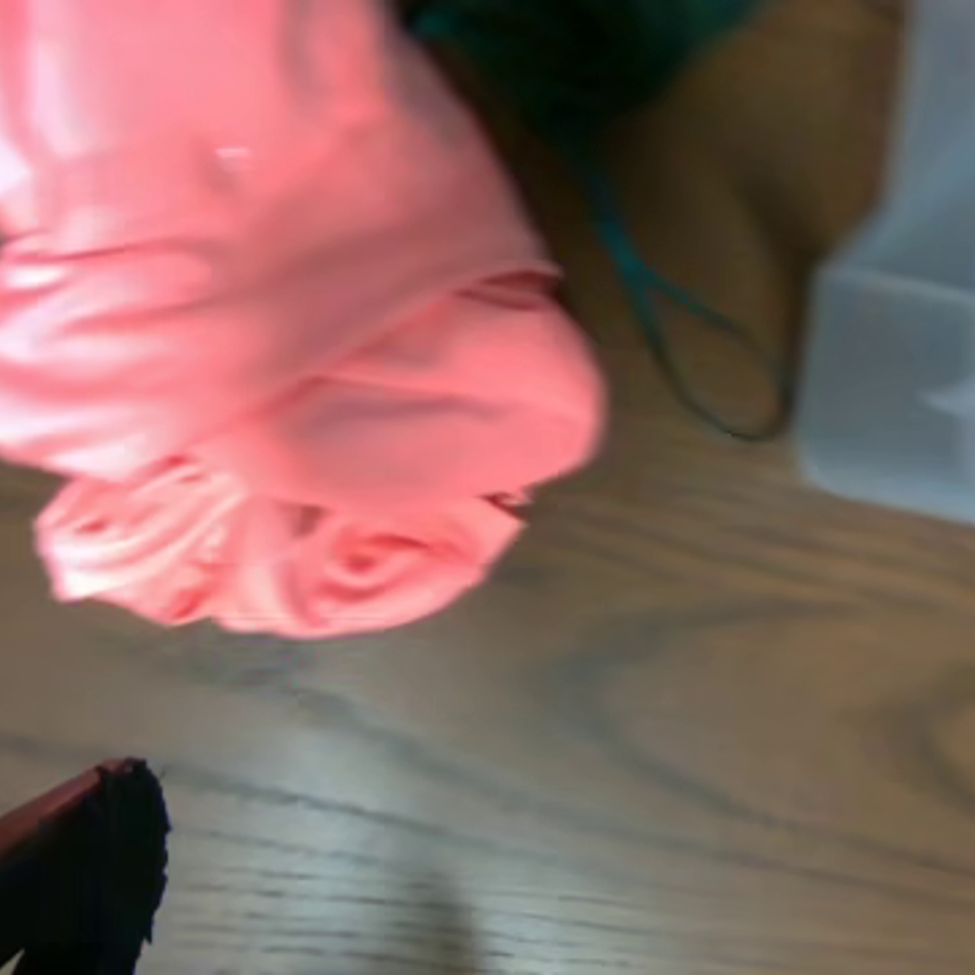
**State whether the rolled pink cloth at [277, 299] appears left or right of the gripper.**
left

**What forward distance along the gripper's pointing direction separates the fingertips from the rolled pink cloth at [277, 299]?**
5.4 in

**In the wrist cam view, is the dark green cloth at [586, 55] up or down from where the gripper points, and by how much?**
up 2.9 in

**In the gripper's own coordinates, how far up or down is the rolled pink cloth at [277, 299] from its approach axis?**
up 0.8 in

